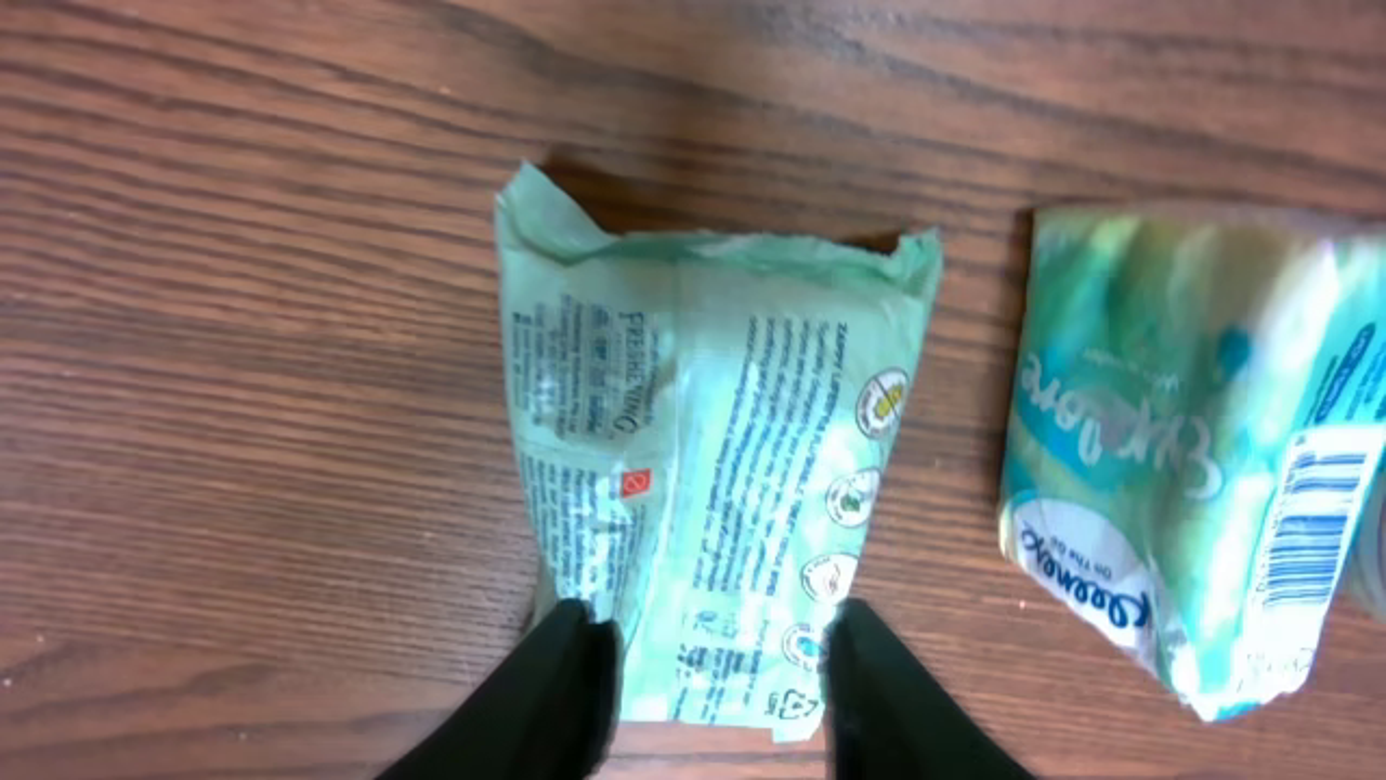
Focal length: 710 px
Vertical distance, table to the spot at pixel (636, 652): 23 millimetres
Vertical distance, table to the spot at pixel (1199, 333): 41 millimetres
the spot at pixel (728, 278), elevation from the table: 26 millimetres
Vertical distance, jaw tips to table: 64 millimetres
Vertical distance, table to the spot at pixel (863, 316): 26 millimetres
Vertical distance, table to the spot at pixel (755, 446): 27 millimetres
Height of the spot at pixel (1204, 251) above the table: 37 millimetres
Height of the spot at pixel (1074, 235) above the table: 15 millimetres
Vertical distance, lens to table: 140 millimetres
